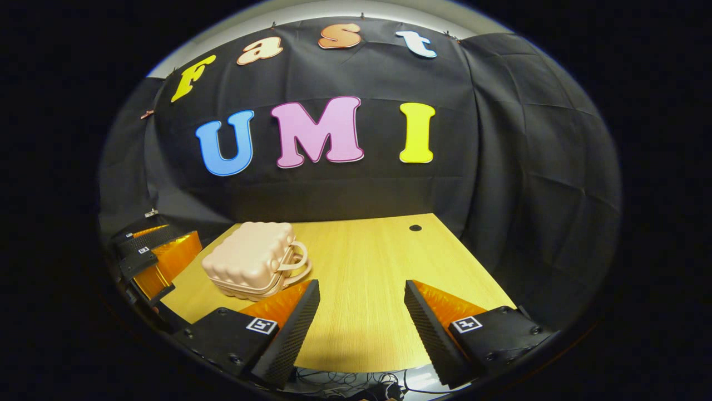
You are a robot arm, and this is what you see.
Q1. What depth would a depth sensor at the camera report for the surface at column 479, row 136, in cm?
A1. 68.1 cm.

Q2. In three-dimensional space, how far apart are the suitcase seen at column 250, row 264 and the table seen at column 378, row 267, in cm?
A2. 37.0 cm.

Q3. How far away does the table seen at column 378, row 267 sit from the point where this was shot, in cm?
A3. 52.6 cm.

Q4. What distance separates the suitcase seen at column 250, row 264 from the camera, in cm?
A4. 33.8 cm.

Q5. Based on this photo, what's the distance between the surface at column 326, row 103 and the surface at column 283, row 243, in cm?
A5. 59.2 cm.

